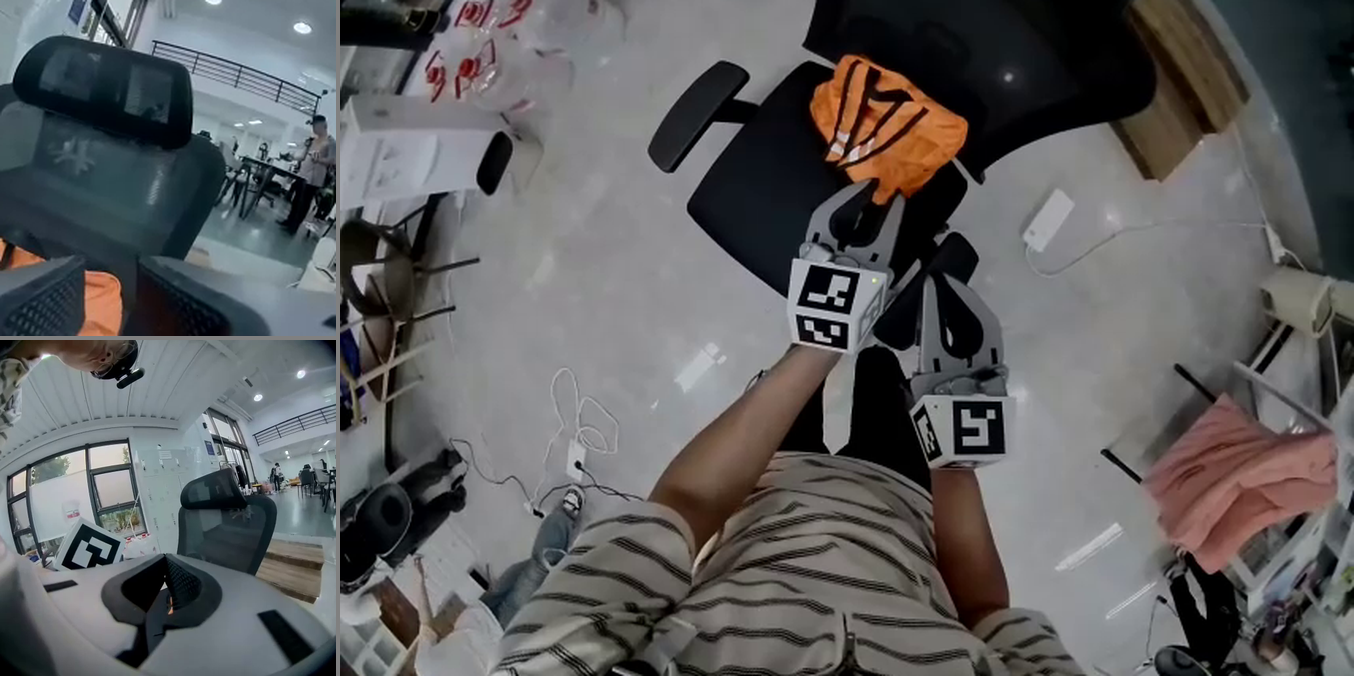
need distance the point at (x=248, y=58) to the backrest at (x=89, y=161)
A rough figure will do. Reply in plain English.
A string stretched from the point at (x=248, y=58) to the backrest at (x=89, y=161) would measure 611 centimetres.
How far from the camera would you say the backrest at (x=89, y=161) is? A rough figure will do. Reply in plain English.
The distance between the lens and the backrest at (x=89, y=161) is 40 centimetres.
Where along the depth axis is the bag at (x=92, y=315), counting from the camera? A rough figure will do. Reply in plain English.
The camera is separated from the bag at (x=92, y=315) by 25 centimetres.
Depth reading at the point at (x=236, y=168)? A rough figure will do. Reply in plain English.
The distance from the camera to the point at (x=236, y=168) is 299 centimetres.
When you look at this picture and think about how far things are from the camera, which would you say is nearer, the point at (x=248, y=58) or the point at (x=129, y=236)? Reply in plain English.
Between the point at (x=248, y=58) and the point at (x=129, y=236), the lens is nearest to the point at (x=129, y=236).
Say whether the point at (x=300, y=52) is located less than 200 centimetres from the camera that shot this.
No.
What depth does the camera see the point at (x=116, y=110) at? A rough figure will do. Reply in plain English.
Along the camera's viewing axis, the point at (x=116, y=110) is 38 centimetres out.
